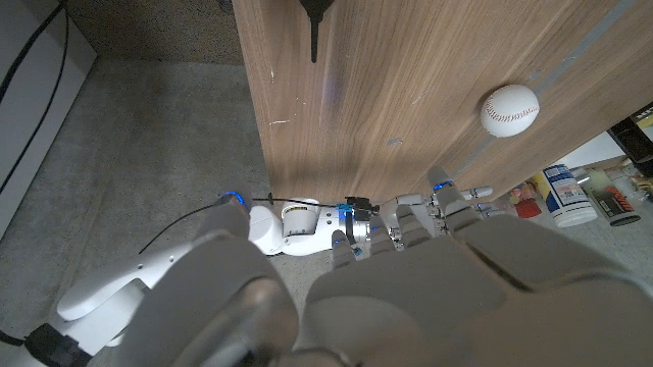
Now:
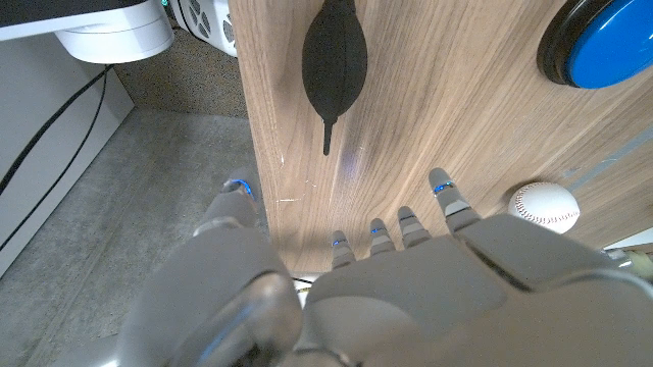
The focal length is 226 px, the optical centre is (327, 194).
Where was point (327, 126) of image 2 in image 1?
[313, 26]
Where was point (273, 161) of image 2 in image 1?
[264, 76]
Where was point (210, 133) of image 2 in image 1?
[188, 81]
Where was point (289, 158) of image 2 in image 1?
[278, 72]
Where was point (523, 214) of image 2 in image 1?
[492, 115]
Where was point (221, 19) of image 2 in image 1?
out of view
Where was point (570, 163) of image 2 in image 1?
[536, 64]
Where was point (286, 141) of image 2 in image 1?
[274, 51]
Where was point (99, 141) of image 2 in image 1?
[67, 95]
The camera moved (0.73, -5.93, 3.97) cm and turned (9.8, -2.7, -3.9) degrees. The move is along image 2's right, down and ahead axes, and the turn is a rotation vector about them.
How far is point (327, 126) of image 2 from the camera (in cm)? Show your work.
Same point in image 1: (313, 26)
Lens distortion: small, but non-square pixels can throw off triangulation
Depth by eye ~ 22.5 cm
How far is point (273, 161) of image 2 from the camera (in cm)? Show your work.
Same point in image 1: (264, 76)
Lens distortion: small, but non-square pixels can throw off triangulation
Depth by eye ~ 30.4 cm
